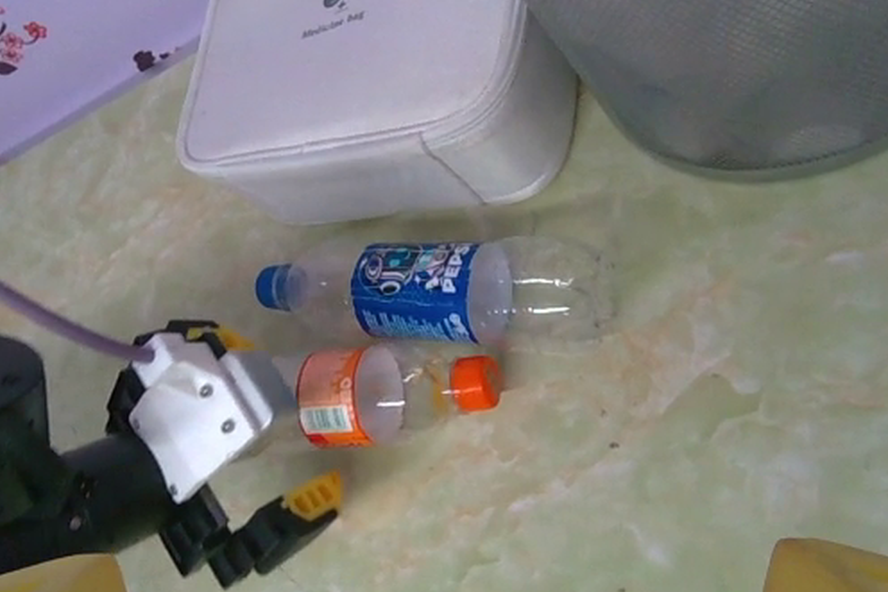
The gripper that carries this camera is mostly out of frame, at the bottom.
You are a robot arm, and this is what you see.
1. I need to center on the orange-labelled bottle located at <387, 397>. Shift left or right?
left
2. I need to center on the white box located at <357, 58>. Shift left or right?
left
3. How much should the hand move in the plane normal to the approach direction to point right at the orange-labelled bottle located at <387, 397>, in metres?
0.026 metres left; 0.137 metres down
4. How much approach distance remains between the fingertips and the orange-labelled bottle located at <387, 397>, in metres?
0.264 metres
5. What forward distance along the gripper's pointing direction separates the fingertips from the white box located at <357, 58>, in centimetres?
36.5 centimetres
